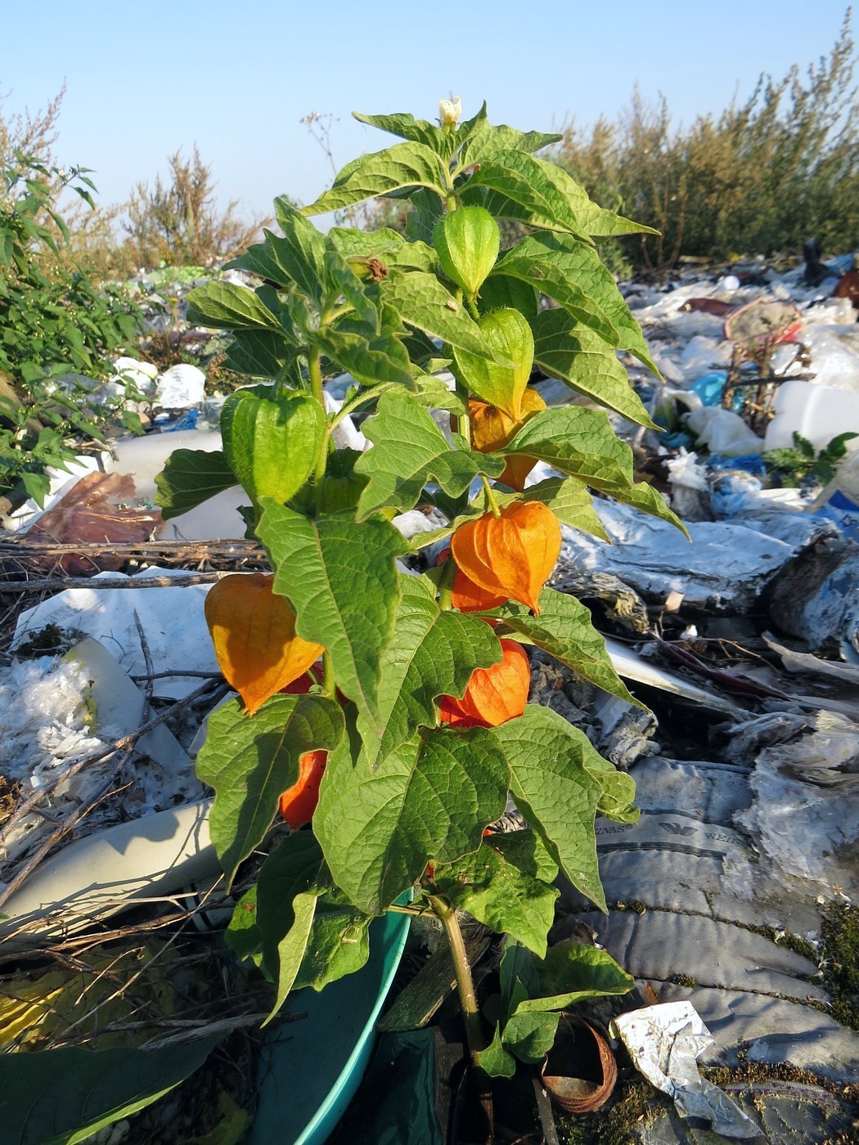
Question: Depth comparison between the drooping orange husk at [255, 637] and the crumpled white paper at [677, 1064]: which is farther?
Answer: the crumpled white paper

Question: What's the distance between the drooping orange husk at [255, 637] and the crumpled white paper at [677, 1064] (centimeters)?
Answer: ~31.5 cm

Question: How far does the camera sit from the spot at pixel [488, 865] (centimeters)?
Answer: ~40.8 cm

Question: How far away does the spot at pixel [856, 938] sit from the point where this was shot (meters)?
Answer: ~0.509 m

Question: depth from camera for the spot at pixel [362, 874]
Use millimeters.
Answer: ~351 mm

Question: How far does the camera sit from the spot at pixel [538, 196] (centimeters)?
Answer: ~32.0 cm

